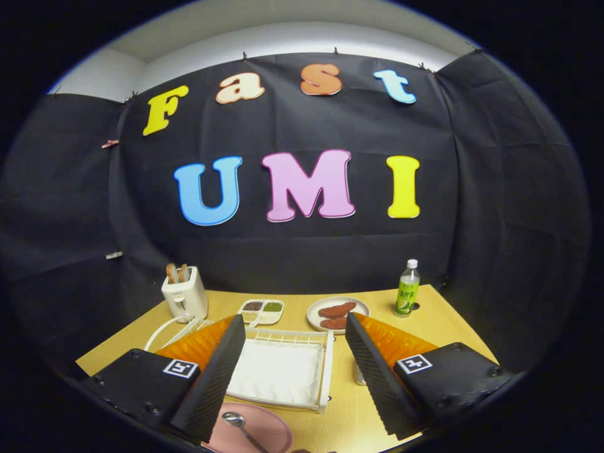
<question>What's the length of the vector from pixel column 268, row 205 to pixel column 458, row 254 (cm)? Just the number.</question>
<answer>94.8</answer>
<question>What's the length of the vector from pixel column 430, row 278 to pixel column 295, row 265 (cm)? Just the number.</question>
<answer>67.4</answer>
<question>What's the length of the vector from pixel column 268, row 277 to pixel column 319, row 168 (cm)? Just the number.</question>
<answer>55.1</answer>
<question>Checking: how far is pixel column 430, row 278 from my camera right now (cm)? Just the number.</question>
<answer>85.1</answer>
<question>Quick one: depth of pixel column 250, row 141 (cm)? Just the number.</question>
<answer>75.0</answer>
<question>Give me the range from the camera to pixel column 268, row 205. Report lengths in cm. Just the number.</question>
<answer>79.1</answer>
